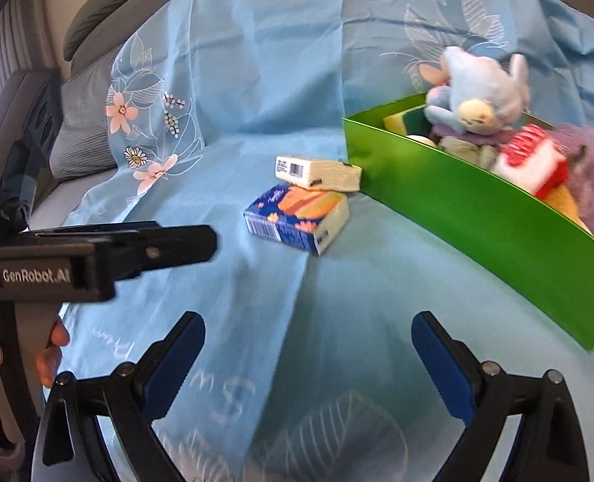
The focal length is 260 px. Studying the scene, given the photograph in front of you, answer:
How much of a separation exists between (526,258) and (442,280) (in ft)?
0.20

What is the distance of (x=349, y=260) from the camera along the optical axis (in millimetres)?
181

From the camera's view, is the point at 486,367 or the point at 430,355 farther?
the point at 430,355

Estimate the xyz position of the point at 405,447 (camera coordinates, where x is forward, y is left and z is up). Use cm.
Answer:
(8.7, -5.1, -10.0)

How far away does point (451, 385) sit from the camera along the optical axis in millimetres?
66

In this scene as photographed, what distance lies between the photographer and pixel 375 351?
0.427 ft

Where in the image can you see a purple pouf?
(593, 185)

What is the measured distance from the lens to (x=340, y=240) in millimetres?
197

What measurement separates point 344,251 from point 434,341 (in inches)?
4.31

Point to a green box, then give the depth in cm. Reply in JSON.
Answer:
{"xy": [479, 223], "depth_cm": 13.8}

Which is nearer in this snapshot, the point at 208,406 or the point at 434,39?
the point at 208,406

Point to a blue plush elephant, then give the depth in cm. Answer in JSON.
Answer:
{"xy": [479, 92], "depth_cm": 13.1}

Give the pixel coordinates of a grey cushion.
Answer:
(78, 134)

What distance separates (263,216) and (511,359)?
0.655ft

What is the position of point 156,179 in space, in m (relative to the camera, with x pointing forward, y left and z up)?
(0.334, 0.207, 0.090)

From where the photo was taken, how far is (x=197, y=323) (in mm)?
102

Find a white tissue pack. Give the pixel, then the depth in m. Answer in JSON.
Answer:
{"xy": [319, 172], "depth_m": 0.198}

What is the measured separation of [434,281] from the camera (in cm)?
15.2

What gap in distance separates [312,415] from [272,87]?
1.254ft

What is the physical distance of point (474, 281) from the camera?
0.468ft

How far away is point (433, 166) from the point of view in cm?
14.9

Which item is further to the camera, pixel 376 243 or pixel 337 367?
pixel 376 243
